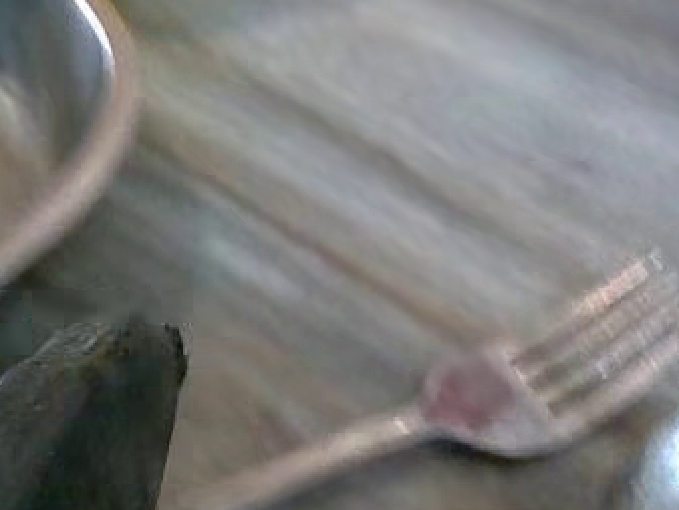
The fork @ (506, 394) appears at a camera distance of 0.14 m.
The camera sees the spot at pixel (81, 341) at a depth of 0.08 m.
For the spot at pixel (337, 323) versus the spot at pixel (667, 271), closer to the camera is the spot at pixel (337, 323).
Between the spot at pixel (313, 246) and the spot at pixel (518, 502), the lens is nearest to the spot at pixel (518, 502).
Seen from the camera, the spot at pixel (567, 252) lies at a depth of 0.18 m.
